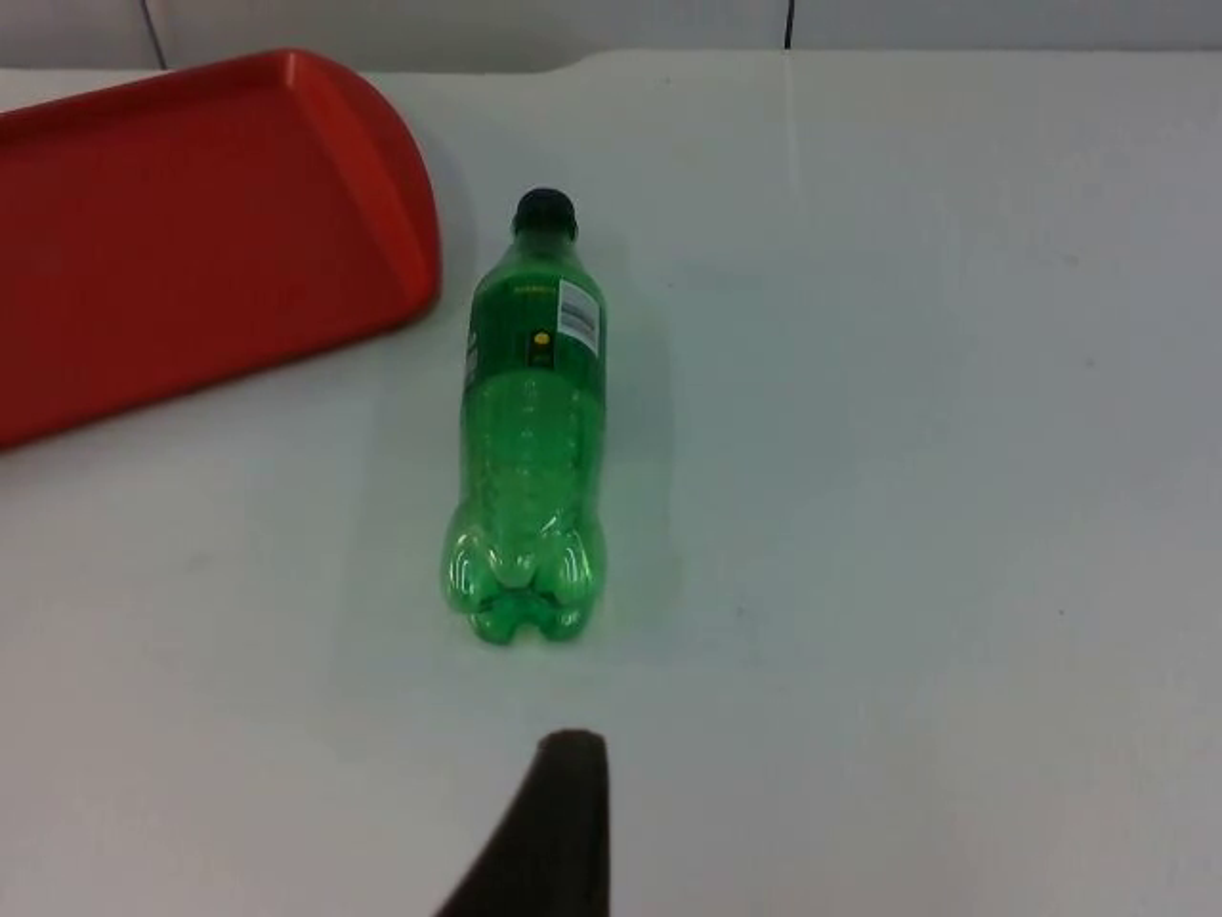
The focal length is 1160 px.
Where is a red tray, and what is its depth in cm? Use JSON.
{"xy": [218, 220], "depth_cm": 62.1}
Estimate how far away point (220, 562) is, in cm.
48.4
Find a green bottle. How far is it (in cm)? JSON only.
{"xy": [524, 543], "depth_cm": 42.5}
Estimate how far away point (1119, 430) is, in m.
0.524
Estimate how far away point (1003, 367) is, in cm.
55.0
